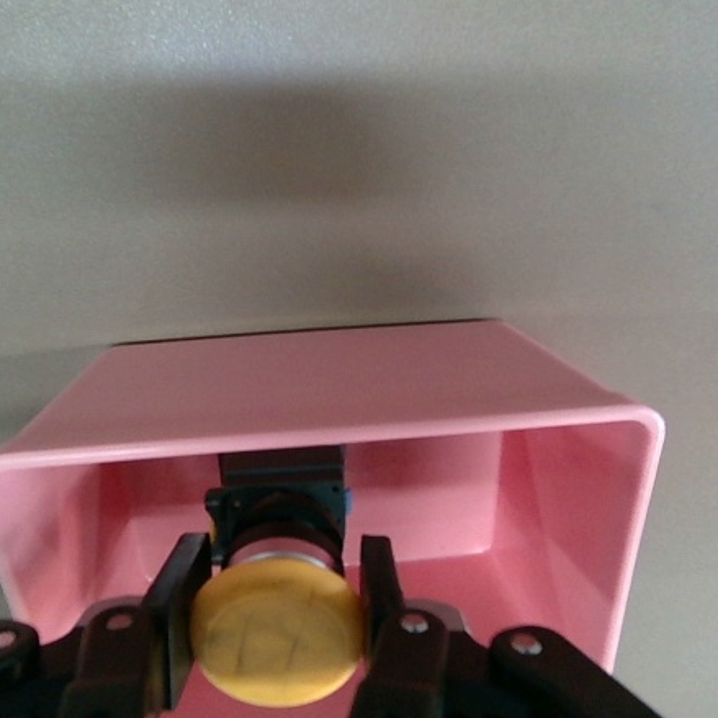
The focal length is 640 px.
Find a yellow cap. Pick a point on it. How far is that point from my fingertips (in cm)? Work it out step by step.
Where the fingertips would meet: pixel (287, 573), depth ~ 16.4 cm
Yellow cap: pixel (277, 622), depth ~ 12.7 cm
Ahead = object depth - fingertip depth = 12.7 - 16.4 = -3.7 cm
Right of the fingertips ~ 0.0 cm
Down from the fingertips ~ -0.3 cm
Total distance = sqrt(ahead**2 + right**2 + down**2) = sqrt((-3.7)**2 + 0.0**2 + (-0.3)**2) = 3.7 cm
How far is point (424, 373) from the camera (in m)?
0.157
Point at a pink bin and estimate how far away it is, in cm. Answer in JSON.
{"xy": [501, 470], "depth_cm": 21.9}
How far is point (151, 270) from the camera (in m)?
0.181
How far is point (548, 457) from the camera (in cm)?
18.4
